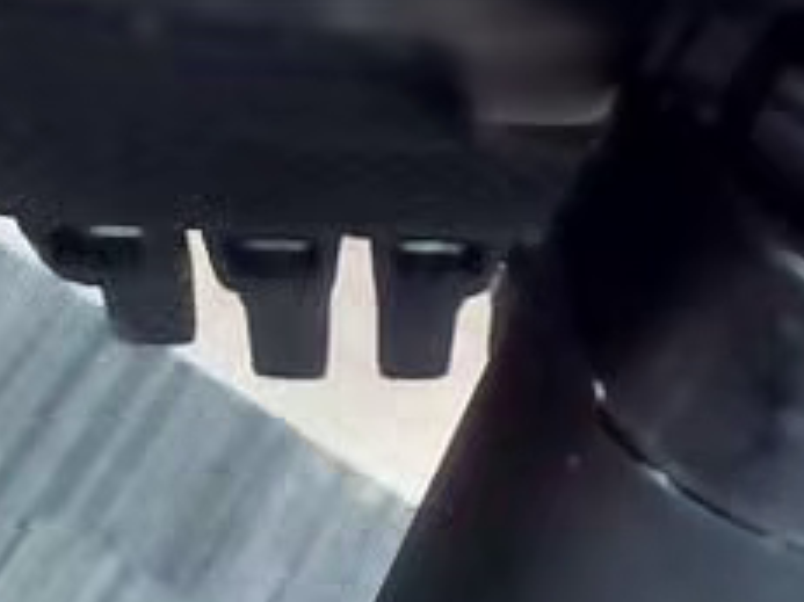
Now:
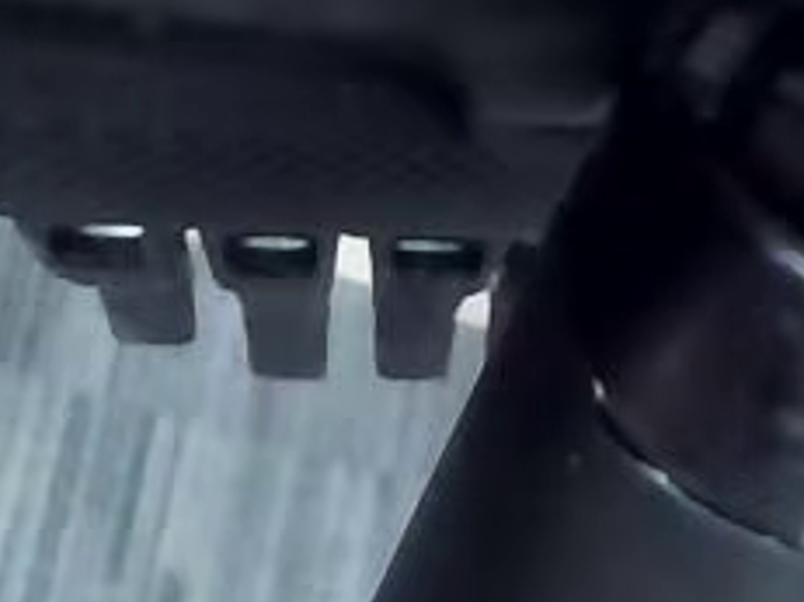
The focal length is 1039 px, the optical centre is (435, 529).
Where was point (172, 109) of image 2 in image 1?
on the gripper
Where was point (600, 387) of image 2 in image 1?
on the gripper
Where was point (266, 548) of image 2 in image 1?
out of view
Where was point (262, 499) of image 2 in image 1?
out of view
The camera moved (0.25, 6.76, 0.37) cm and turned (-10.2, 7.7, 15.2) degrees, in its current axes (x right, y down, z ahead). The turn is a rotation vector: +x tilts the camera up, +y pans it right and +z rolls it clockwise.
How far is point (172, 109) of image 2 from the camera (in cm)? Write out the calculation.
Match in image 1: it moves with the camera, so can't triangulate
Depth by eye ≈ 6.0 cm
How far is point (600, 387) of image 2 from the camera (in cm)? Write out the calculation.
Match in image 1: it moves with the camera, so can't triangulate
Depth by eye ≈ 4.9 cm
